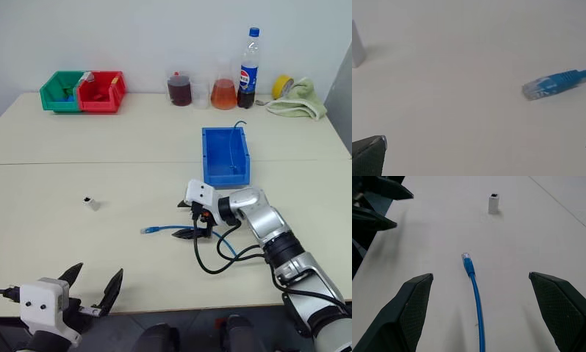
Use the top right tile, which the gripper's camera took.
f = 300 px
How far does the camera sit from the spot at pixel (515, 77)?
A) 357 mm B) 583 mm C) 219 mm
C) 219 mm
In this photo, does the spot at pixel (575, 85) lie less than 400 mm from the point the shot was taken from?
A) Yes B) No
A) Yes
how far away is the spot at pixel (532, 92) from the camera in this shot
A) 203 mm B) 48 mm C) 23 mm D) 98 mm
A) 203 mm
How far is the spot at pixel (547, 108) from me, looking through this camera?
A) 195 mm B) 405 mm
A) 195 mm
What's the as-the-crow-flies distance from the spot at pixel (355, 163) to the spot at pixel (532, 92)?
A) 75 mm B) 211 mm C) 106 mm D) 149 mm
D) 149 mm
